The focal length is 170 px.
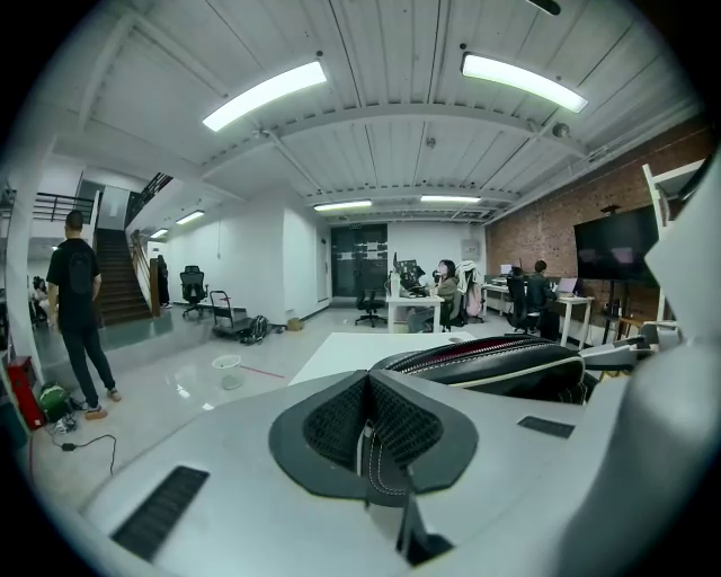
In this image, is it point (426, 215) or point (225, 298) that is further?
point (426, 215)

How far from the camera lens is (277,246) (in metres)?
2.987

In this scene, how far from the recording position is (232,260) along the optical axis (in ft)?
10.402

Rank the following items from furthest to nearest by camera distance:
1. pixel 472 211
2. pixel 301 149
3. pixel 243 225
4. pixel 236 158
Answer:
pixel 472 211
pixel 243 225
pixel 301 149
pixel 236 158

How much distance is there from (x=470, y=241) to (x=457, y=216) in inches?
31.37

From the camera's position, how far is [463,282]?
1904mm

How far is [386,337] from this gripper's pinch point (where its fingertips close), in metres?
0.594

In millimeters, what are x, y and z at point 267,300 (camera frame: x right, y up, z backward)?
(-1911, -244, -3085)

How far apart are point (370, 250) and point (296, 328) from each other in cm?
289.1

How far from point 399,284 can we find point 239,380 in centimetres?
194.7

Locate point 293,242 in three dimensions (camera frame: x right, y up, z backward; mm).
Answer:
(-1464, 934, -3295)

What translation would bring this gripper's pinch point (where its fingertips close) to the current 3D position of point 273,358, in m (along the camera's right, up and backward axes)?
(-1.190, -0.868, -1.845)

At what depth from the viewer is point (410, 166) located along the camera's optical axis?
2.478 metres

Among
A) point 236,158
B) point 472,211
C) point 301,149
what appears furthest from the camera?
point 472,211

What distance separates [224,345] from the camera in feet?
7.000

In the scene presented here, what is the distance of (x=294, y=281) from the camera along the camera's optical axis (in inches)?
132.50

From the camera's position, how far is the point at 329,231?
5.019 meters

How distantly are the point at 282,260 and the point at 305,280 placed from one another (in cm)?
88.3

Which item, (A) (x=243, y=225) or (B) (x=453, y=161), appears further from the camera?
(A) (x=243, y=225)

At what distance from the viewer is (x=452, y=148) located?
1.899 m

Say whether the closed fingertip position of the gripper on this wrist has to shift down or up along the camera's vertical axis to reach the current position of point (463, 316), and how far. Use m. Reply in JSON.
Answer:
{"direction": "down", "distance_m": 0.305}

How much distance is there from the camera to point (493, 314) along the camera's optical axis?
371.2 centimetres

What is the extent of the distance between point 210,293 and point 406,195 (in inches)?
164.52

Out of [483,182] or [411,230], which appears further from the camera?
[411,230]

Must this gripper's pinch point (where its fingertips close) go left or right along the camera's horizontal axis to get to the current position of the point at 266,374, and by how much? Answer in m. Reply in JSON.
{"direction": "left", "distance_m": 1.084}

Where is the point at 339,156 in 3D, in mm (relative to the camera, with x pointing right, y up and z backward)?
(-387, 2066, -2250)

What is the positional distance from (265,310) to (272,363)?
1595 mm
